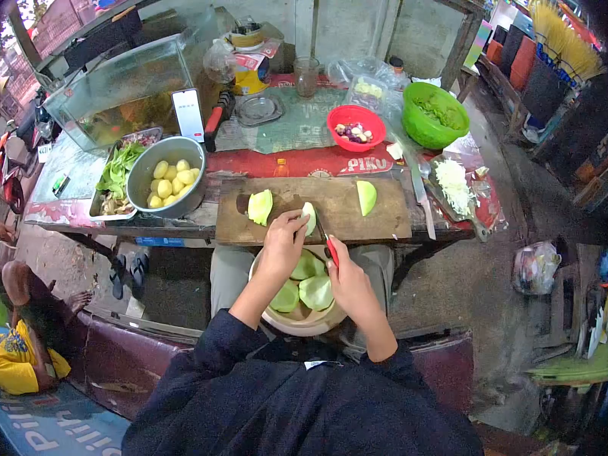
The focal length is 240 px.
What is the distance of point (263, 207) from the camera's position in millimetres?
457

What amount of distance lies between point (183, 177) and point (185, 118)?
6.92 inches

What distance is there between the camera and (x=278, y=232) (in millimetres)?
395

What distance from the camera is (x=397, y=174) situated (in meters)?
0.568

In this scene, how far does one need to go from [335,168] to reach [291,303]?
0.343 m

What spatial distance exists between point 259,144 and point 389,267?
0.445m

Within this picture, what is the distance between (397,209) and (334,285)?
9.27 inches

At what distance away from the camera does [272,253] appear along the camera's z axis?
15.31 inches

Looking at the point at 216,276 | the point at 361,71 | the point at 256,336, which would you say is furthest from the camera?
the point at 361,71

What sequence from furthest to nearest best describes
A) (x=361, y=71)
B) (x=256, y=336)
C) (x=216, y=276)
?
1. (x=361, y=71)
2. (x=216, y=276)
3. (x=256, y=336)

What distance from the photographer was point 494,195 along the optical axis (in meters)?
0.563

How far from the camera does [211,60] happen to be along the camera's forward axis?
48.8cm

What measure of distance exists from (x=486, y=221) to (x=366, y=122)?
449 mm

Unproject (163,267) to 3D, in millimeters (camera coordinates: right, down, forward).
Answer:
(-752, 220, 1086)

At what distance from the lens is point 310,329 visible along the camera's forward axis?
1.431ft

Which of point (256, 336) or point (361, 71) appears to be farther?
point (361, 71)

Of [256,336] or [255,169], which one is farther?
[255,169]

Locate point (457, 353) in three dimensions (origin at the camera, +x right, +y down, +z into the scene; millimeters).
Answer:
(508, 414, 562)

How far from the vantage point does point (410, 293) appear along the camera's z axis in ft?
3.610

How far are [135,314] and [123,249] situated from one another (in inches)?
15.88

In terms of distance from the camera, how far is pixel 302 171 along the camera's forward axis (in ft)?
1.842

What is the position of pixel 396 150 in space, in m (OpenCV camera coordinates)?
(0.249, -0.205, 0.569)
